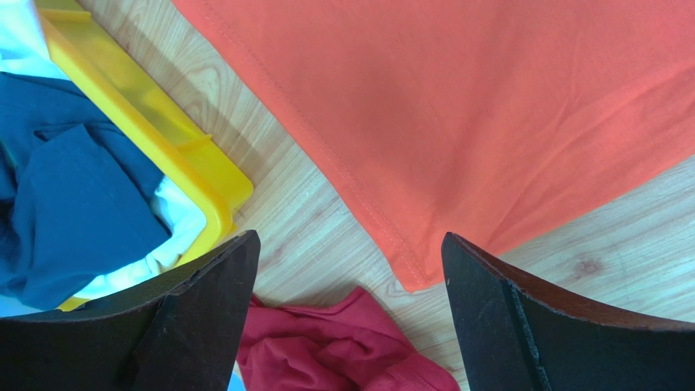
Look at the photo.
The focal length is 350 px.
Operator: Quick one: is the orange cloth @ (481, 114) right or left of the gripper in the frame?
Robot: right
Operator: which direction does the yellow tray @ (88, 55) need to be dragged to reach the orange cloth @ (481, 114), right or left?
Robot: right
Operator: in the picture, is the yellow tray @ (88, 55) down or up relative to the orange cloth @ (481, 114)?
Robot: up
